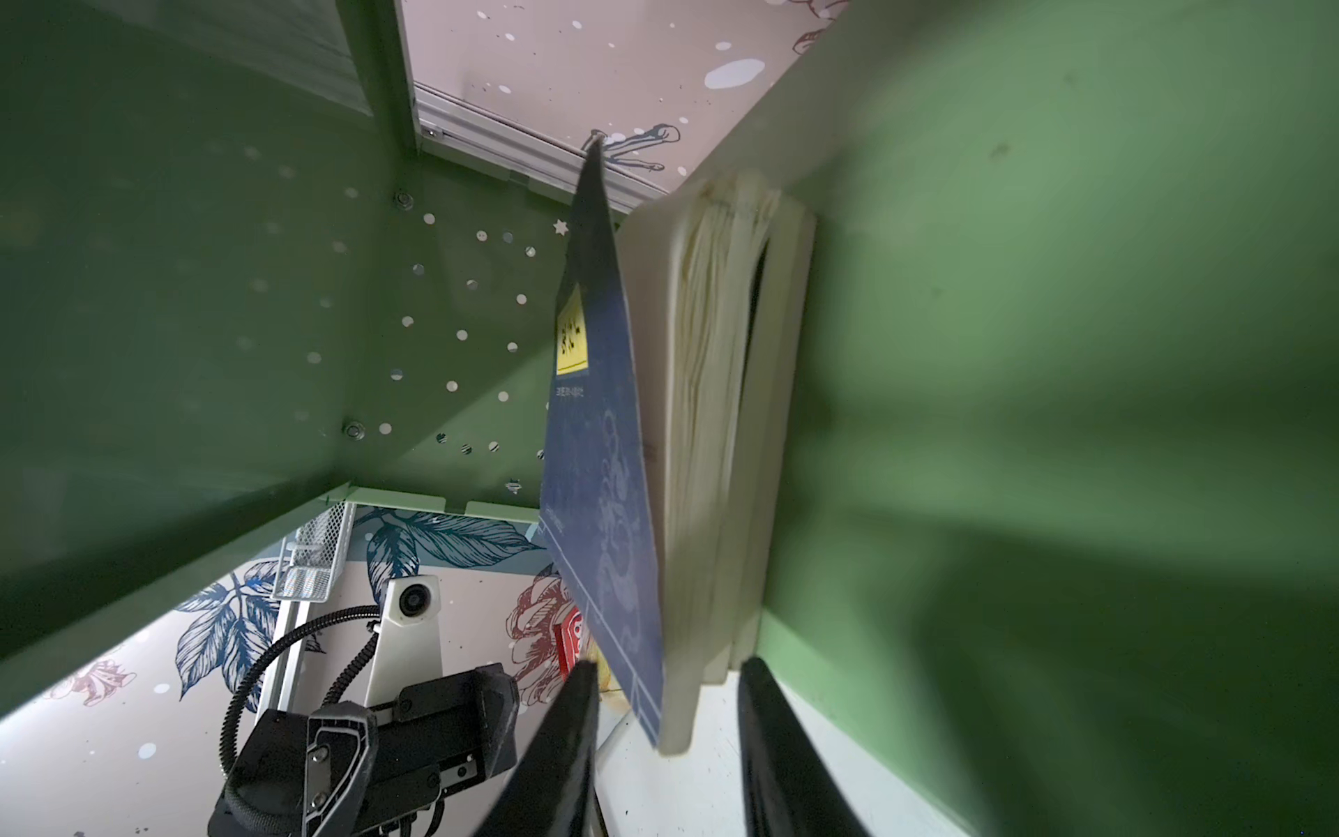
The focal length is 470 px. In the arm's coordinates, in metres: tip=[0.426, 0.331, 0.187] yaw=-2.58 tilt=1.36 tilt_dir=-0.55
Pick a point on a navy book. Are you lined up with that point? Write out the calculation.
Navy book: at (602, 455)
Going straight down, the gripper lands at: (832, 689)
Error right in the image ≈ -0.022 m
Error up in the image ≈ 0.059 m
Image right, in the arm's axes = (cos(yaw), sin(yaw)) = (cos(-2.58), sin(-2.58)) = (-0.846, -0.533)
Image up, in the arm's axes = (-sin(yaw), cos(yaw)) = (0.533, -0.846)
Move = error right · image right + error up · image up = -0.022 · (-0.846, -0.533) + 0.059 · (0.533, -0.846) = (0.050, -0.038) m
New position = tip + move = (0.426, 0.331) + (0.050, -0.038) = (0.476, 0.293) m
Length of the move = √(0.050² + (-0.038)²) = 0.063 m
Lined up (within 0.02 m)? 0.063 ≥ 0.02, so no
